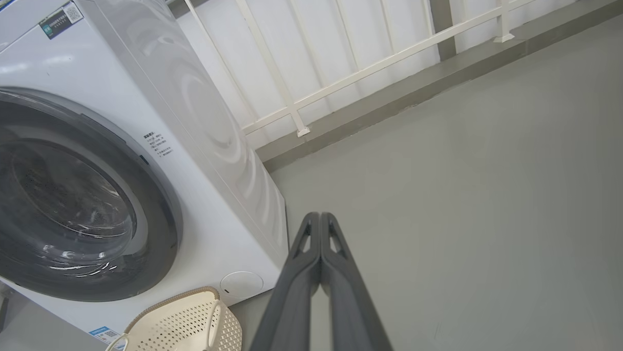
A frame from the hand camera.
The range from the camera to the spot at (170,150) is 43.1 cm.
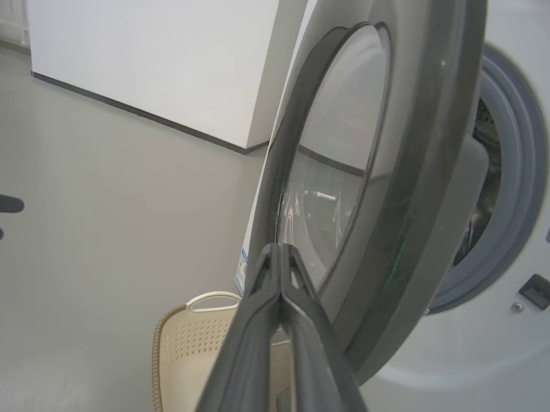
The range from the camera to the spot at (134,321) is 55.5 cm.
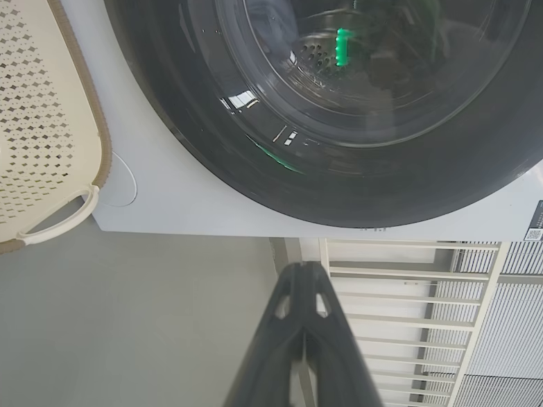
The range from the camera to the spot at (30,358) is 47.6 cm.
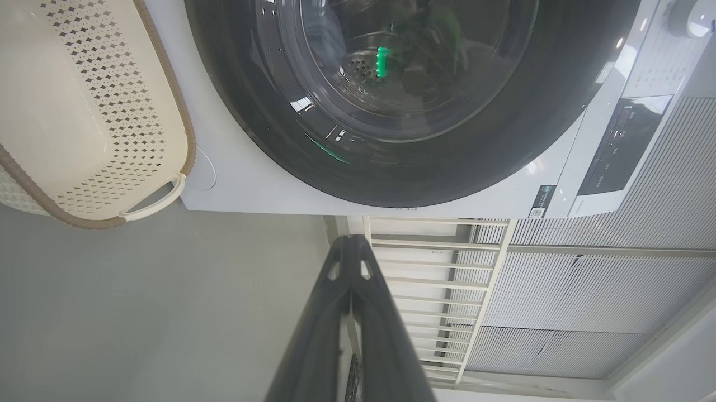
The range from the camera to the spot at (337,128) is 38.6 cm.
